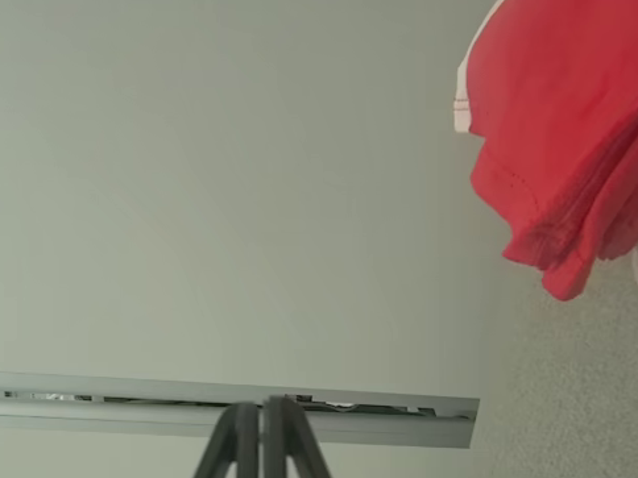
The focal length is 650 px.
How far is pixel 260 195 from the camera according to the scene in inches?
29.08

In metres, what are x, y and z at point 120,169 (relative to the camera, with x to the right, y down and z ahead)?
(-0.221, -0.077, 0.725)

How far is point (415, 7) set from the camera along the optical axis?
0.71 meters

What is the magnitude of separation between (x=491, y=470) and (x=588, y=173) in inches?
8.21

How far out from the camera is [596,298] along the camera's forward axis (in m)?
0.32

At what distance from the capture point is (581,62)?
0.891 ft

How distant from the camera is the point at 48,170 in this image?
2.367 feet

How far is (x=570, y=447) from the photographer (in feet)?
0.97

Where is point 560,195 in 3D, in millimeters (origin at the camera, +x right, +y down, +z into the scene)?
(83, -14, 241)

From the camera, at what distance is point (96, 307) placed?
2.473ft

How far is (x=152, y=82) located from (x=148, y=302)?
0.796 feet

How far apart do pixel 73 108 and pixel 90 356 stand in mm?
286

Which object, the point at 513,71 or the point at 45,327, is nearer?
the point at 513,71

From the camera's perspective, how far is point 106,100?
711 mm

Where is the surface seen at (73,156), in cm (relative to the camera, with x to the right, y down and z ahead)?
(-27.2, -9.1, 71.9)

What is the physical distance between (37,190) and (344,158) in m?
0.34

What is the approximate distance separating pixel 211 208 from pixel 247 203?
41 mm

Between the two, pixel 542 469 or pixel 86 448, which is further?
pixel 86 448

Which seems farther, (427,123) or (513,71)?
(427,123)

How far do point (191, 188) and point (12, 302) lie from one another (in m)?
0.26

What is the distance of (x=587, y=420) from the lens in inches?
11.35
